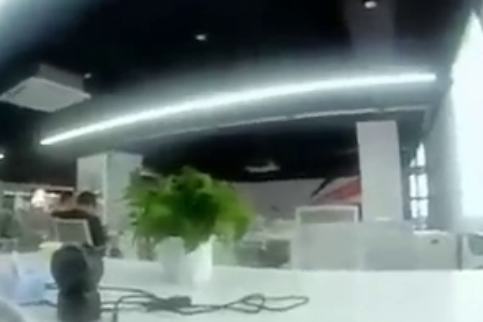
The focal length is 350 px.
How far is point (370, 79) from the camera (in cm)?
339.6
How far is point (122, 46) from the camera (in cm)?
302.8
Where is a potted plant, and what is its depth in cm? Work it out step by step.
Position in the image: (186, 209)
Edges: (155, 247), (211, 178)
Span in pixels = sqrt((211 - 155)^2 + (247 - 178)^2) = 89 px
Physical span ≈ 23.5 cm
Distance from the camera = focal length * physical span / span in pixels = 350 * 23.5 / 89 = 92.4 cm
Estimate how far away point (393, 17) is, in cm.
238.3
